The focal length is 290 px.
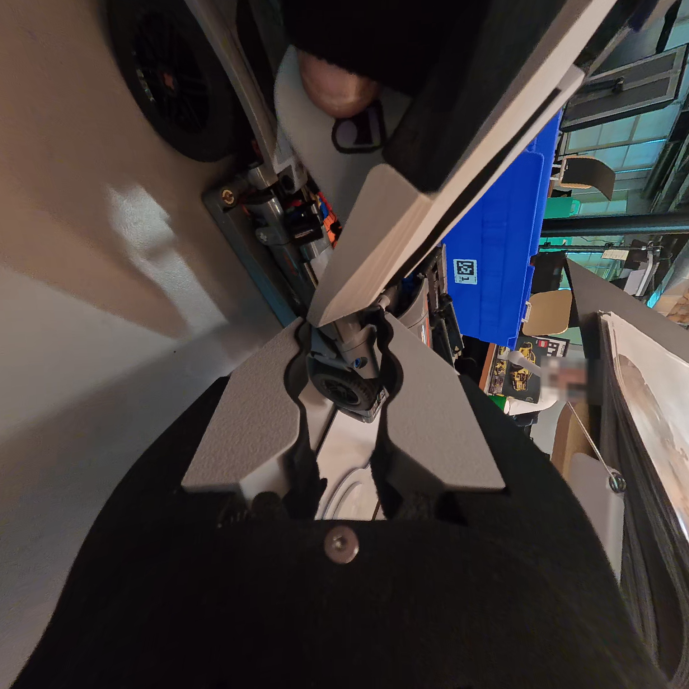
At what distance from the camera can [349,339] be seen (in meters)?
0.144

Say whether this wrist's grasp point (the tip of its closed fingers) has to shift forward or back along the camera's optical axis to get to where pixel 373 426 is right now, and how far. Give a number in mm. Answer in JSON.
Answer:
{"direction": "forward", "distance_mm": 147}

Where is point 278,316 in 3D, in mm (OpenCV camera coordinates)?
(-38, -16, 164)

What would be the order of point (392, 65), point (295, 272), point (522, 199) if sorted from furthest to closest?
point (522, 199) → point (295, 272) → point (392, 65)

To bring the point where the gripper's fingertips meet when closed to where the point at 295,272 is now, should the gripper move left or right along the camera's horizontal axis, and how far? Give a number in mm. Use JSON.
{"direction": "left", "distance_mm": 22}

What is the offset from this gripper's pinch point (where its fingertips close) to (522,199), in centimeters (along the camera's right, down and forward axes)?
(18.0, -13.2, 14.1)

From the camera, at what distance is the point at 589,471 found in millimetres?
182

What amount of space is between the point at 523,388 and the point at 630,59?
5.355 metres

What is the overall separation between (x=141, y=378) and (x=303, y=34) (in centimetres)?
11.7

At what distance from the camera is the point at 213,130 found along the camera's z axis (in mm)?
93

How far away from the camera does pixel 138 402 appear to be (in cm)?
11.3

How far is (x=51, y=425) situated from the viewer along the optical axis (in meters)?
0.093

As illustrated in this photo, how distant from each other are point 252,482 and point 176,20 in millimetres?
118

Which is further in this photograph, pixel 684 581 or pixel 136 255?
pixel 684 581

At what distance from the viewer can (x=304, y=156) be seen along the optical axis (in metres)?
0.081

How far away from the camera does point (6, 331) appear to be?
0.267 feet

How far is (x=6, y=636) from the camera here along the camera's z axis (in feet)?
0.301

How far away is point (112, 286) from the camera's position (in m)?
0.100

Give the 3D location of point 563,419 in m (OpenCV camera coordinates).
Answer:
(0.158, 0.054, 0.209)

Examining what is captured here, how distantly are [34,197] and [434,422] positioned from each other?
0.420ft

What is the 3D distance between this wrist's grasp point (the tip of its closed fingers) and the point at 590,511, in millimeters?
185

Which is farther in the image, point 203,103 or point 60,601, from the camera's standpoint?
point 203,103

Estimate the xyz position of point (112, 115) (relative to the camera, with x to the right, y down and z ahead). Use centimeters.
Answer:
(-7.4, -7.3, 9.3)

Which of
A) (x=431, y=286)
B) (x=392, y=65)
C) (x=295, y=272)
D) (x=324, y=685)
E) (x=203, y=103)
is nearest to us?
(x=324, y=685)

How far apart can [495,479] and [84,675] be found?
73 millimetres

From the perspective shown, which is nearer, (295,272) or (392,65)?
(392,65)

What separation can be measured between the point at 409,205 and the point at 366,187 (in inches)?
0.46
